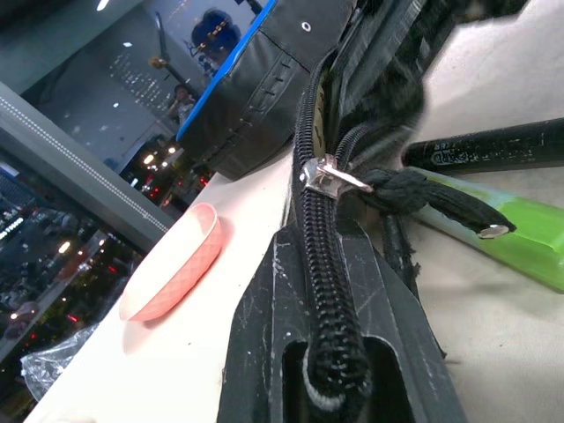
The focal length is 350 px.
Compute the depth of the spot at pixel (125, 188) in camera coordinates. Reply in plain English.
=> That's 74.6 centimeters.
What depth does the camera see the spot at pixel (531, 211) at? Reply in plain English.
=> 12.8 centimeters.
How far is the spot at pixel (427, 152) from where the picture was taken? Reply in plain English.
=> Roughly 19.8 centimeters.
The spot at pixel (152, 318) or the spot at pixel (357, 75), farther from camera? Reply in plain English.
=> The farther one is the spot at pixel (152, 318).
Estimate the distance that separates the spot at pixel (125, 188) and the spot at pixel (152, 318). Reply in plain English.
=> Looks like 47.9 centimeters.
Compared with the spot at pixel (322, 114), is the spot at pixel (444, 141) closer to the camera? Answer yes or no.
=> no
